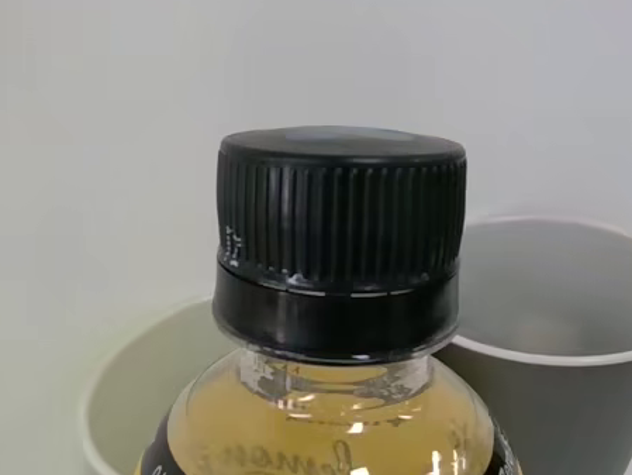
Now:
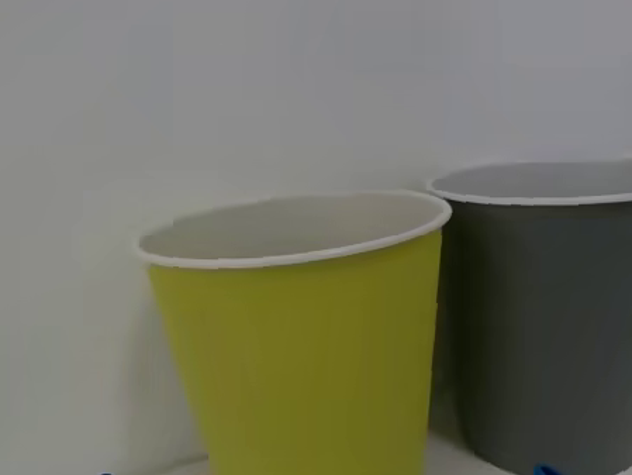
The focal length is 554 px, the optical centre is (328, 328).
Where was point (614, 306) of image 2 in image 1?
[585, 443]
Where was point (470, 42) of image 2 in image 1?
[437, 106]
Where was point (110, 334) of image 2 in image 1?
[53, 457]
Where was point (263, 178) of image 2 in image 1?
[210, 280]
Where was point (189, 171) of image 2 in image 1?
[123, 286]
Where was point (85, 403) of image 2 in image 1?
out of view
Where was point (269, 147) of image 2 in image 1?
[214, 248]
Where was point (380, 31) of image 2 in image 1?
[336, 105]
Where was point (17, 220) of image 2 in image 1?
out of view
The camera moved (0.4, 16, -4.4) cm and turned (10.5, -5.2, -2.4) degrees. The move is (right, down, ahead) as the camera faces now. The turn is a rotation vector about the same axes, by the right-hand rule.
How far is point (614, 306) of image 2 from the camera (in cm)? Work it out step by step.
Match in image 1: (585, 443)
Lens distortion: small
Without the rotation = (585, 443) rotated by (-10.5, 5.2, 2.4) degrees = (660, 577)
Shift in y = 577 − 306 = 271 px
Pixels from centre = 577 − 328 = 249 px
Depth = (focal length × move down − pixels from centre × move ahead) / shift = (554 × 16 − 249 × (-4.4)) / 271 = (8864 − (-1095.6)) / 271 = 9959.6 / 271 = 36.8 cm
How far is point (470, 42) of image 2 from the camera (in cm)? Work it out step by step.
Match in image 1: (437, 106)
Lens distortion: small
Without the rotation = (437, 106) rotated by (-10.5, 5.2, 2.4) degrees = (490, 219)
Shift in y = 219 − 42 = 177 px
Pixels from centre = 219 − 328 = -109 px
Depth = (focal length × move down − pixels from centre × move ahead) / shift = (554 × 16 − (-109) × (-4.4)) / 177 = (8864 − 479.6) / 177 = 8384.4 / 177 = 47.4 cm
